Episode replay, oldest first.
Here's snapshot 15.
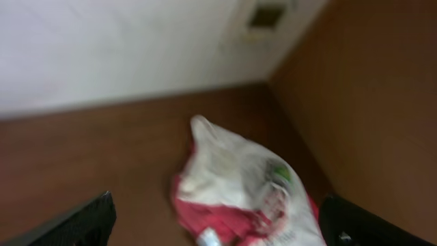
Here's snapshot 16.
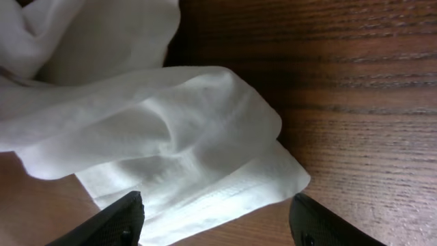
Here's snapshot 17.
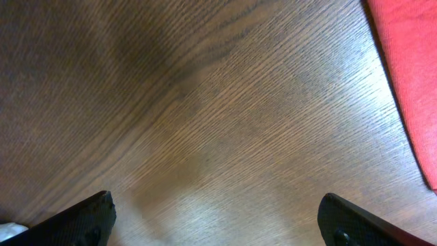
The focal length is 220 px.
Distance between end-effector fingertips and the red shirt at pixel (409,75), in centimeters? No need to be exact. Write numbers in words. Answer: fifteen centimetres
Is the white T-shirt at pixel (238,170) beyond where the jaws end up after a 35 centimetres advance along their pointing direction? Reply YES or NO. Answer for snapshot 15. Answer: NO
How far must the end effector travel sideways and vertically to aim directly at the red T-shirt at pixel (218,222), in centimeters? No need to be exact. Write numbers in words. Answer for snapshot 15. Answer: right by zero centimetres and down by twenty-four centimetres
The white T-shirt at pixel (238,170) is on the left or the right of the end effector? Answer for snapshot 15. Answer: right
